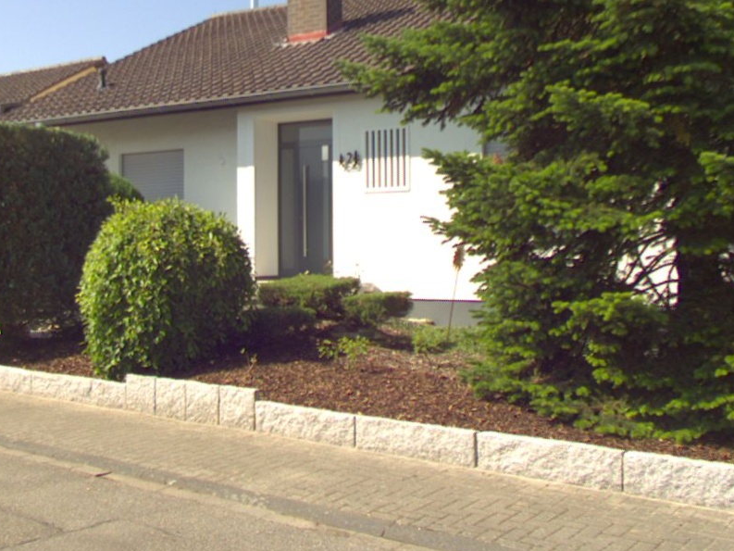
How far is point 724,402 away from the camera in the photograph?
651cm

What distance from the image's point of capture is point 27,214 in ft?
34.4

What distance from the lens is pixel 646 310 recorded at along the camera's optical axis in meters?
6.71

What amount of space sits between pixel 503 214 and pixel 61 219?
5863 mm

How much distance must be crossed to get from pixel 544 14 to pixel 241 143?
792cm

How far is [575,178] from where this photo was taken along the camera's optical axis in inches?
263

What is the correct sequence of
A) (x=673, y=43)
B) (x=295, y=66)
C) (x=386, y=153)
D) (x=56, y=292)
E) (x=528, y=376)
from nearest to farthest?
(x=673, y=43) < (x=528, y=376) < (x=56, y=292) < (x=386, y=153) < (x=295, y=66)

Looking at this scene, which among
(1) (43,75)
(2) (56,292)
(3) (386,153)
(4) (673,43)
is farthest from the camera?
(1) (43,75)

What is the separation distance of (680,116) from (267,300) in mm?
5797

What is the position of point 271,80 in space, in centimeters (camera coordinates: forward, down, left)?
(1368, -284, 144)

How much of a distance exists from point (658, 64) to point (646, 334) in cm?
198

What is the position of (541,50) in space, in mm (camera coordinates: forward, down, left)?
(7258, -1672, -1297)

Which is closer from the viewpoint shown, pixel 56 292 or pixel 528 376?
pixel 528 376

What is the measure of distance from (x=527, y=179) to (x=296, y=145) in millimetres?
8314

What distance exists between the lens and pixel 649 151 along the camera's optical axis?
657 cm

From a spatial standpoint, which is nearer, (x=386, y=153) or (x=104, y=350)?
(x=104, y=350)

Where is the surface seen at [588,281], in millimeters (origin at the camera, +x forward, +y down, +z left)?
(6957, 38, -1557)

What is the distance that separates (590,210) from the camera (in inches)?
255

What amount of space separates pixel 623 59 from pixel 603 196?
0.90m

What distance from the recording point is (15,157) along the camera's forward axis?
10.4 meters

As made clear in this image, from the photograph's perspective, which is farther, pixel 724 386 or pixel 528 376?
pixel 528 376

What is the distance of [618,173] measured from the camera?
21.4ft

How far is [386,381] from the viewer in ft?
26.9
